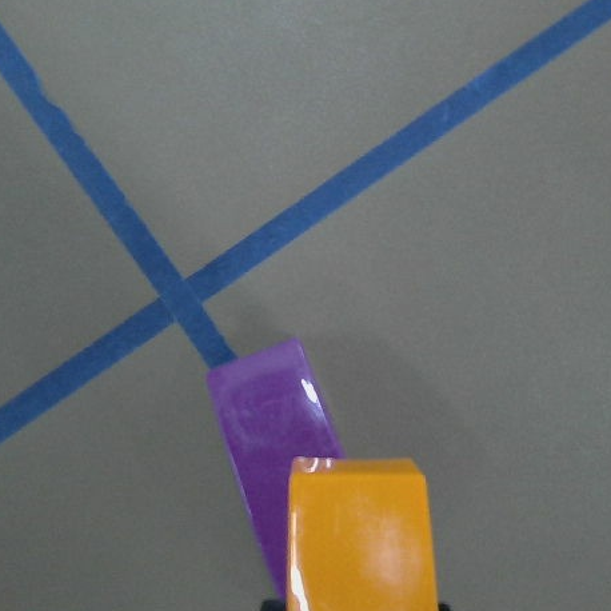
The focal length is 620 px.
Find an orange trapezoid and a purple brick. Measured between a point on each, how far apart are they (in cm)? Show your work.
Orange trapezoid: at (358, 536), depth: about 13.3 cm
Purple brick: at (271, 411), depth: about 18.5 cm
Gap across the image: about 2.8 cm
Depth gap = 18.5 - 13.3 = 5.2 cm
Distance = sqrt(gap across the image^2 + depth gap^2) = sqrt(2.8^2 + 5.2^2) = 5.9 cm
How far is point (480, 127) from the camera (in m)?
0.209
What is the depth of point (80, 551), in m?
0.207
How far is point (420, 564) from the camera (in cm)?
13.1
